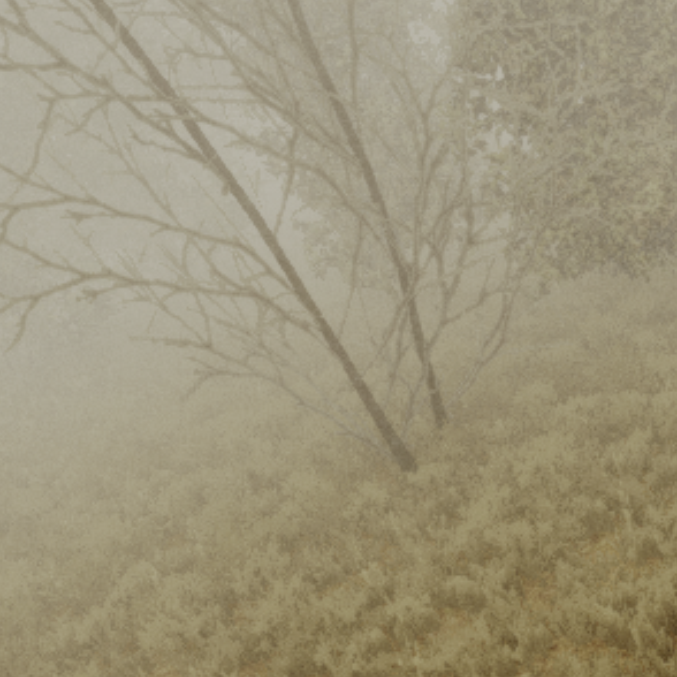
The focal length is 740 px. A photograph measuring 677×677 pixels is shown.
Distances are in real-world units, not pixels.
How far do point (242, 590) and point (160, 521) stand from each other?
266 centimetres

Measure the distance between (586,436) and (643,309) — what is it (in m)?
2.94

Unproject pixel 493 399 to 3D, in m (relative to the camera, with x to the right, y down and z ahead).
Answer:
(1.90, 0.76, 8.68)

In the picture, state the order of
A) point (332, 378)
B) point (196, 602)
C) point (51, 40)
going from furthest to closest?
point (51, 40) → point (332, 378) → point (196, 602)

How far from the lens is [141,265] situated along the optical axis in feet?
79.4

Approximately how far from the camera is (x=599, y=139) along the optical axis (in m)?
8.09

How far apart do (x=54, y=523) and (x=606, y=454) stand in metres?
6.92

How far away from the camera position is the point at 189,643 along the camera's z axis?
6.73 m

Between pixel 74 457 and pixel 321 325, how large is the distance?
6.07 metres

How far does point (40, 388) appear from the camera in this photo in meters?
18.2

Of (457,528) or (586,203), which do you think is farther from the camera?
(586,203)

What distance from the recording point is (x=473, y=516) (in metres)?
6.14

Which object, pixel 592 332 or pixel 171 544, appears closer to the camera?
pixel 171 544

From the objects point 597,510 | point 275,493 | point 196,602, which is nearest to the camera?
point 597,510

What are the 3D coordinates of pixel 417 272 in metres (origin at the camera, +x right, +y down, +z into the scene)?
(0.77, -0.57, 6.93)

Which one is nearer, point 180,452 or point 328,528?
point 328,528

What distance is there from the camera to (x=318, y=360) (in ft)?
42.9

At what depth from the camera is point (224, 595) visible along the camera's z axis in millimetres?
7094

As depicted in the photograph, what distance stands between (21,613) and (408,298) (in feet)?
15.8

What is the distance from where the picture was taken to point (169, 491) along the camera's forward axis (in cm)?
880

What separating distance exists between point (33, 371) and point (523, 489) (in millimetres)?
14397

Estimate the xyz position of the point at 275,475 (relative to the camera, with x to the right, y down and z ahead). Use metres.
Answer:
(-0.73, 1.73, 9.11)

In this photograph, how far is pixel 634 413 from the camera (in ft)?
23.3
